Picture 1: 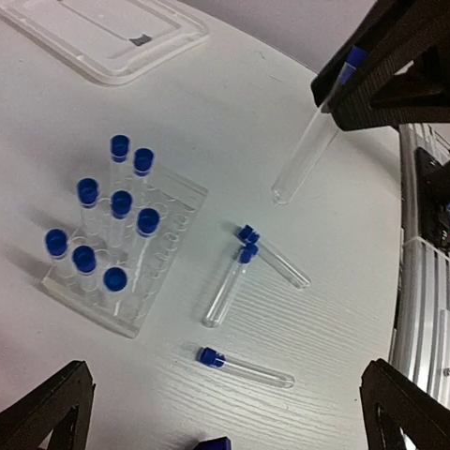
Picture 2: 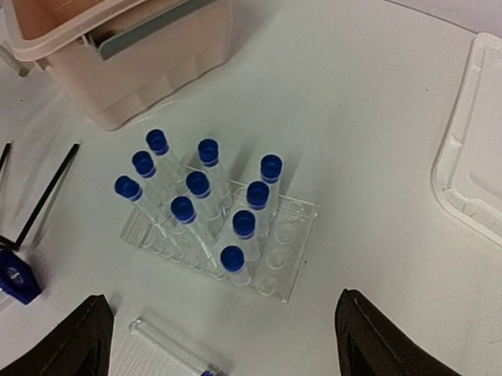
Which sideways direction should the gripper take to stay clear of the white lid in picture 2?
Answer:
Left
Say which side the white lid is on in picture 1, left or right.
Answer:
Left
